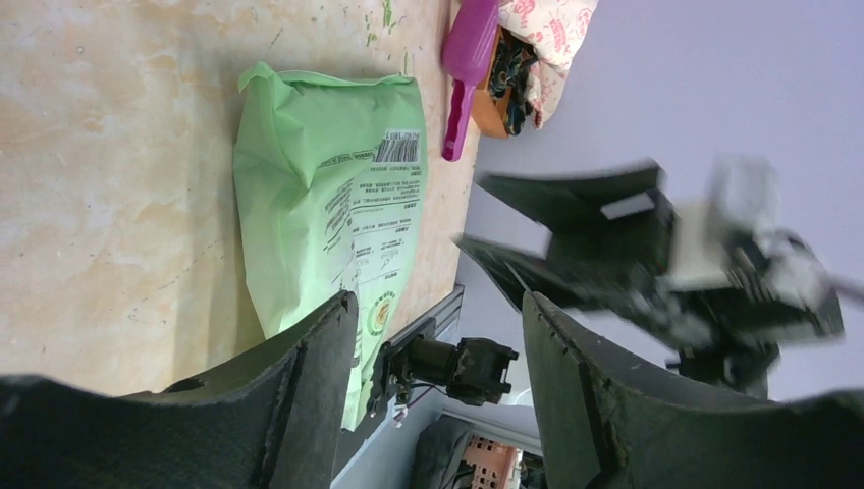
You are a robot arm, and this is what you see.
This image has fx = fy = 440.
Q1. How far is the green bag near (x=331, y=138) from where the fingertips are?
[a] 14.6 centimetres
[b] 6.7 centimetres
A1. a

